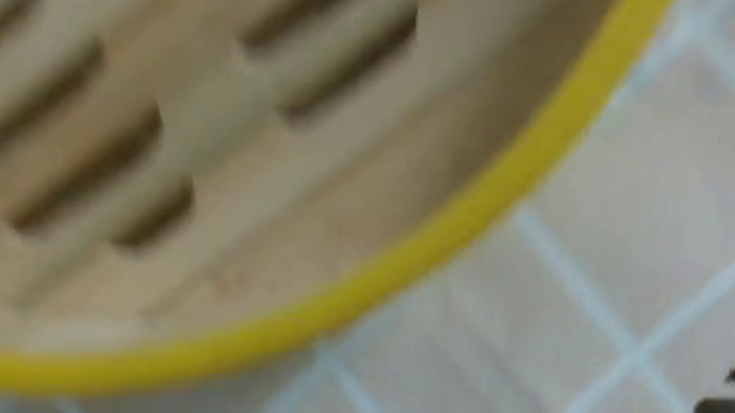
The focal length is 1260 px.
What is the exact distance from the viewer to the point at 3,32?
0.726 feet

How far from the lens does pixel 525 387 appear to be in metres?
0.25

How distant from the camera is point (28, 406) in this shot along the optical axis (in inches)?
10.07

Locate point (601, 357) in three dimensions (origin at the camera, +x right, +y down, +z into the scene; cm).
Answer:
(4.5, 2.9, 24.6)

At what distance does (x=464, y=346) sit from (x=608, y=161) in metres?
0.05

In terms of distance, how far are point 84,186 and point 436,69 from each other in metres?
0.07

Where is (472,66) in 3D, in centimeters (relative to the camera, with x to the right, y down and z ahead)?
(1.8, -2.3, 21.0)

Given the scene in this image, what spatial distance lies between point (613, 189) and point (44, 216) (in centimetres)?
10.6

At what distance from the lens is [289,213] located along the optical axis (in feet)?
0.72

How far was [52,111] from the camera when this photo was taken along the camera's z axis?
223 millimetres

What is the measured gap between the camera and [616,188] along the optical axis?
241mm

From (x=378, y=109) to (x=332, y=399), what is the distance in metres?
0.07

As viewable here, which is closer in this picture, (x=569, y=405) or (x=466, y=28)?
(x=466, y=28)

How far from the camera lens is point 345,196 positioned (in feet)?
0.71

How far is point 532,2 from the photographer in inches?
8.13

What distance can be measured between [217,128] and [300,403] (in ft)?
0.21

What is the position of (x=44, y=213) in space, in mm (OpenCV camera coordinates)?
(-58, 1, 228)

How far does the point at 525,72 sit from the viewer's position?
0.678ft

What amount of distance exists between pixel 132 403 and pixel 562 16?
0.382ft
